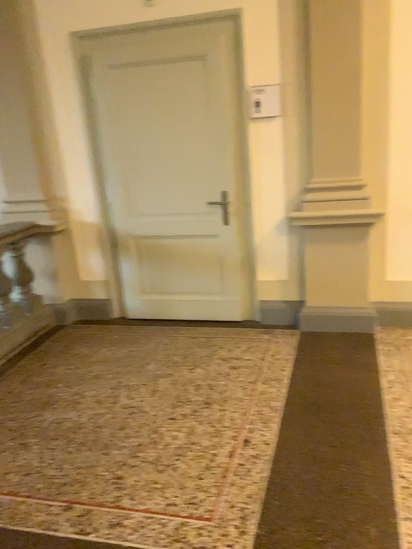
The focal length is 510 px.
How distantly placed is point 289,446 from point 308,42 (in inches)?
101

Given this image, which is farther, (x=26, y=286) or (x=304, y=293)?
(x=26, y=286)

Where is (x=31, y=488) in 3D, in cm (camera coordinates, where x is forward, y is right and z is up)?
(236, -81, -100)

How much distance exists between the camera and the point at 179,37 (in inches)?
141

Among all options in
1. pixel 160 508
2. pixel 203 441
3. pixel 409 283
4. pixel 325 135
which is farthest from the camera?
pixel 409 283

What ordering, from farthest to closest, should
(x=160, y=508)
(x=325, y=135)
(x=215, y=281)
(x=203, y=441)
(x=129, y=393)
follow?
(x=215, y=281) → (x=325, y=135) → (x=129, y=393) → (x=203, y=441) → (x=160, y=508)

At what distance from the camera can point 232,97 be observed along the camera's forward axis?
12.0ft

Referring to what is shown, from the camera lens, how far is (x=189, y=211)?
396 cm

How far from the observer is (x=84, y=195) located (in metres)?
4.18

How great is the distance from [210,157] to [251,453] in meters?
2.21

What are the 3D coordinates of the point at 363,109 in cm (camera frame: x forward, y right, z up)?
(345, 108, 113)

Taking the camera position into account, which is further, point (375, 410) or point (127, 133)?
point (127, 133)

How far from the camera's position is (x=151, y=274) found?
422cm

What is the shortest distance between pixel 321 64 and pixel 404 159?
34.2 inches

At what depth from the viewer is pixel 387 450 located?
94.1 inches

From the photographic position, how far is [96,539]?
2021 millimetres

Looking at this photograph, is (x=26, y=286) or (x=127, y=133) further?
(x=26, y=286)

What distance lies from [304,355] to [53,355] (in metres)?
1.85

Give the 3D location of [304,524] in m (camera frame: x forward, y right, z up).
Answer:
(2.00, 0.39, -0.99)

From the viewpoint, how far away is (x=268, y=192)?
3804 mm

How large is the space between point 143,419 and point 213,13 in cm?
273

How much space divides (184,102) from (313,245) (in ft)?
4.64

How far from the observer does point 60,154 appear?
13.6 feet
